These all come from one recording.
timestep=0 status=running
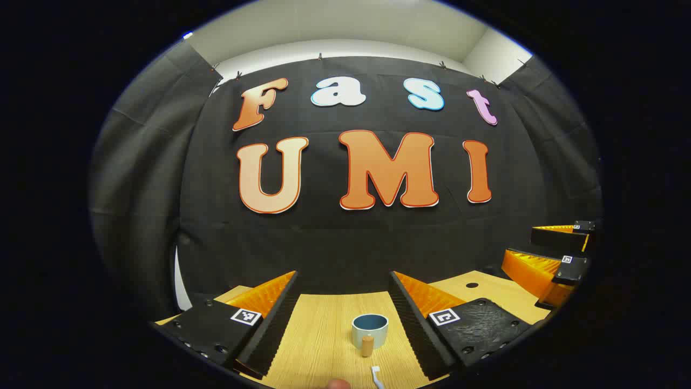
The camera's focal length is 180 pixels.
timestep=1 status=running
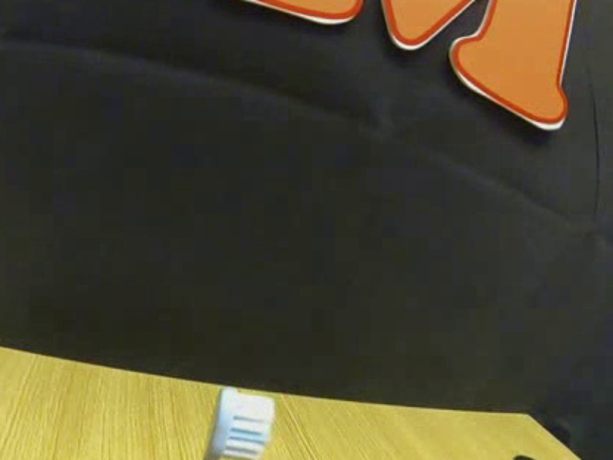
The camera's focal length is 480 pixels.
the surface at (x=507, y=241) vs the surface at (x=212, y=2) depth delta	154 millimetres
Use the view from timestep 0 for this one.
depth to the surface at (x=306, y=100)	674 millimetres
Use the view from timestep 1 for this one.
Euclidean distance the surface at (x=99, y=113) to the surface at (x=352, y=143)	216 millimetres
